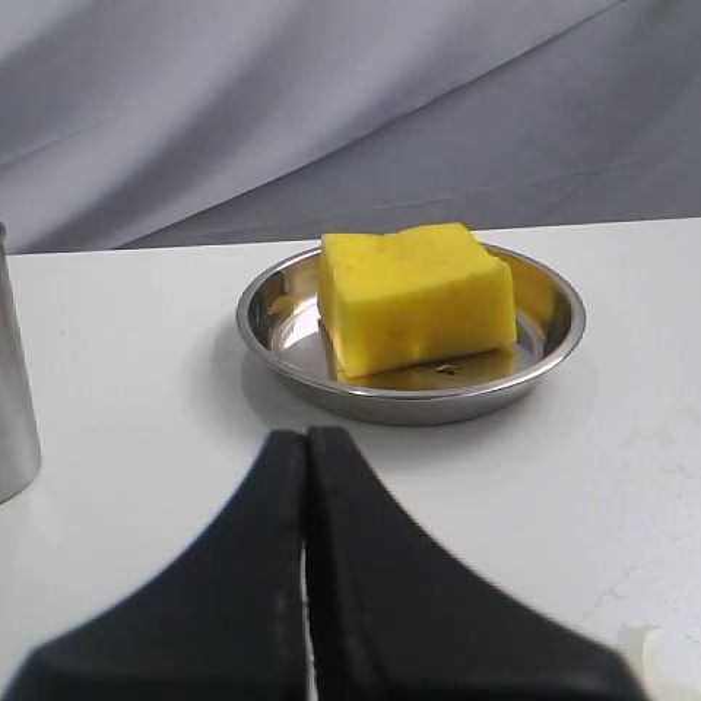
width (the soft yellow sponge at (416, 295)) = 5.3 inches
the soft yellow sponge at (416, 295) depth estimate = 17.7 inches
